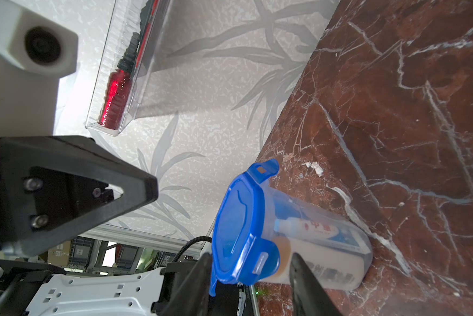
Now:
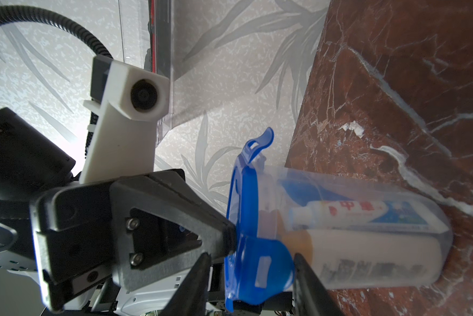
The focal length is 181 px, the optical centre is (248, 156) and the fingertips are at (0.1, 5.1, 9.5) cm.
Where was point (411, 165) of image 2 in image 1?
[354, 205]
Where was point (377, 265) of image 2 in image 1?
[327, 269]
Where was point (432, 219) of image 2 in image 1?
[362, 244]
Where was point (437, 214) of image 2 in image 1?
[366, 242]
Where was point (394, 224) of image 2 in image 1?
[341, 243]
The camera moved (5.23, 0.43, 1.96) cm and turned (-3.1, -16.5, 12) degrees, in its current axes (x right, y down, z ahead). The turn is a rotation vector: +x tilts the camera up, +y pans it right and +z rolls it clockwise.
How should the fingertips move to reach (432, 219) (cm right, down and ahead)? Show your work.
Match in image 1: (362, 244)
Lens distortion: small
Corrected for the turn = (362, 244) rotated by (3.1, 16.5, -12) degrees = (471, 218)
Parallax in x = 471 - 432 = 39 px
Pixels from centre = 471 - 248 = 223 px
Depth = (focal length * move right - pixels from centre * move ahead) / parallax = (181 * 5.23 - 223 * 1.96) / 39 = (946.63 - 437.08) / 39 = 509.55 / 39 = 13.1 cm
Right of the camera ~ 13.3 cm
Down from the camera ~ 4.2 cm
From the fingertips = (right, down, depth) - fingertips = (13.3, 4.2, 13.1) - (0.1, 5.1, 9.5) = (13.2, -0.9, 3.6) cm
Between the fingers? no
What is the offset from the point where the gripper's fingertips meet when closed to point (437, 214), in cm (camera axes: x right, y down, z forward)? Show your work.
Match in image 1: (366, 242)
Lens distortion: small
Corrected for the turn = (366, 242) rotated by (3.1, 16.5, -12) degrees = (477, 215)
Parallax in x = 477 - 437 = 40 px
Pixels from centre = 477 - 248 = 229 px
Depth = (focal length * move right - pixels from centre * move ahead) / parallax = (181 * 5.23 - 229 * 1.96) / 40 = (946.63 - 448.84) / 40 = 497.79 / 40 = 12.4 cm
Right of the camera ~ 13.0 cm
Down from the camera ~ 3.7 cm
From the fingertips = (right, down, depth) - fingertips = (13.0, 3.7, 12.4) - (0.1, 5.1, 9.5) = (12.9, -1.4, 2.9) cm
Between the fingers? no
